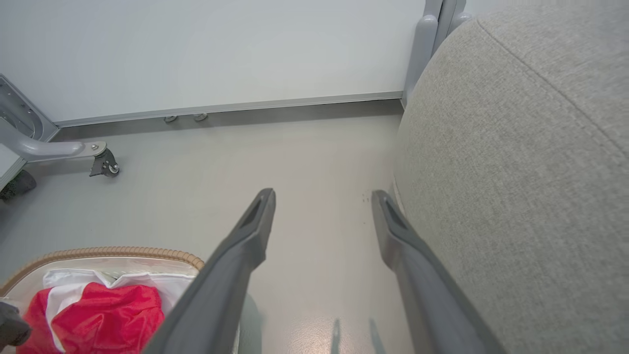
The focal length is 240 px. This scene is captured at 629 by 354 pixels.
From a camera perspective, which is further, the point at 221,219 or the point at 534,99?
the point at 221,219

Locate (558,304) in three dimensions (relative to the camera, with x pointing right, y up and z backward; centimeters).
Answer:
(11.8, -6.1, -10.9)

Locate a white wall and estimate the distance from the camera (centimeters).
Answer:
(220, 48), 48.6 centimeters

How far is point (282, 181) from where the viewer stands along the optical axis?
1.714 ft

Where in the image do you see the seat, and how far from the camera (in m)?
(516,147), 0.145 m

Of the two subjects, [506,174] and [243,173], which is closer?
[506,174]

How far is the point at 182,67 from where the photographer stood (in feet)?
1.685

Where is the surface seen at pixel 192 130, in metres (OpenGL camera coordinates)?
(-0.336, 0.128, -0.667)

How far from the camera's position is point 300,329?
0.349 metres

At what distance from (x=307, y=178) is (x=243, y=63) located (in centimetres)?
28.3

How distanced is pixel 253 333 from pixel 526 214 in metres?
0.368

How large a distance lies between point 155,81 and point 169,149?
0.562 ft

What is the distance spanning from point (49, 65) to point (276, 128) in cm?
52.0

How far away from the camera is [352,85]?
1.810 feet

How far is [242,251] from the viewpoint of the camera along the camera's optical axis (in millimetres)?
77

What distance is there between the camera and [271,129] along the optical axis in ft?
2.094

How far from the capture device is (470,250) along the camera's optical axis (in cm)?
16.9

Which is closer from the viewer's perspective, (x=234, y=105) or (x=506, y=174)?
(x=506, y=174)

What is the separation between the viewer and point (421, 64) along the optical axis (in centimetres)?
50.1

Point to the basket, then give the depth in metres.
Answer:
(108, 251), 0.287 metres

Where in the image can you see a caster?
(104, 166)
